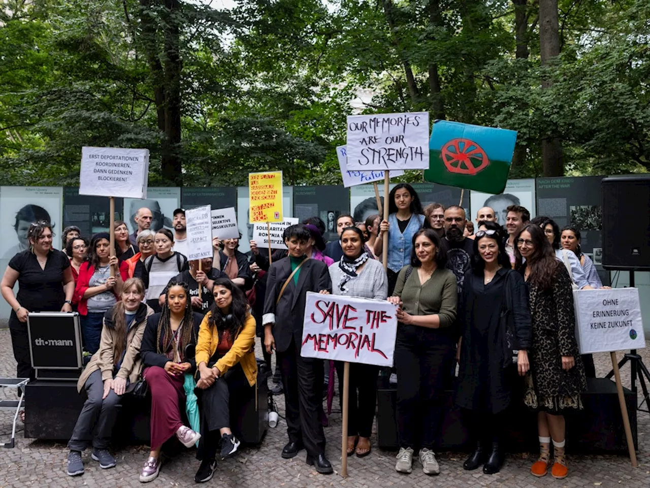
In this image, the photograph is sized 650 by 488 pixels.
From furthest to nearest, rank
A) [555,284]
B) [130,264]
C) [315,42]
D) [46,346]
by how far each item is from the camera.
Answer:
1. [315,42]
2. [130,264]
3. [46,346]
4. [555,284]

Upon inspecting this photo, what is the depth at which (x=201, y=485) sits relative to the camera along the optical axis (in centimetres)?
433

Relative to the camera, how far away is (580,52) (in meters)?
10.9

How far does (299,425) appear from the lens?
192 inches

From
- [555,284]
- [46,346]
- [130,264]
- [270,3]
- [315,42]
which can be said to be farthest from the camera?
[315,42]

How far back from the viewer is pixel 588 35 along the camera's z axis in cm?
1438

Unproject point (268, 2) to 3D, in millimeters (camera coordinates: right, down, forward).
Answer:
(-1338, -5754, 13305)

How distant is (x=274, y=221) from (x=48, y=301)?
264cm

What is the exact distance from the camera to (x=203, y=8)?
12.7 meters

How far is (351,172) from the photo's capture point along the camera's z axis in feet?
19.1

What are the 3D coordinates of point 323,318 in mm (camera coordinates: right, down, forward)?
(-14, 598, 4496)

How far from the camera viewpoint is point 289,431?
4.89 m

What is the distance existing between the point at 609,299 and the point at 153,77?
37.0 ft

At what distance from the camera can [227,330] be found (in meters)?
4.89

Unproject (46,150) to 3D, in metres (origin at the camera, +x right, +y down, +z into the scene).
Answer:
(-6.28, -2.12, 12.59)

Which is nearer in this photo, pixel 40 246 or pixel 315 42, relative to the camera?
pixel 40 246

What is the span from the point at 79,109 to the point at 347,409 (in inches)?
410

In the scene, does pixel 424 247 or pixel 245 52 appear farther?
pixel 245 52

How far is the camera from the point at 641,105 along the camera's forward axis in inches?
353

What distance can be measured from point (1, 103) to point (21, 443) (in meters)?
13.0

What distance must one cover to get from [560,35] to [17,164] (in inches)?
601

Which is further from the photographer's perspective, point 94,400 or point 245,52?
point 245,52

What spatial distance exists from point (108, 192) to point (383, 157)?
10.1 feet
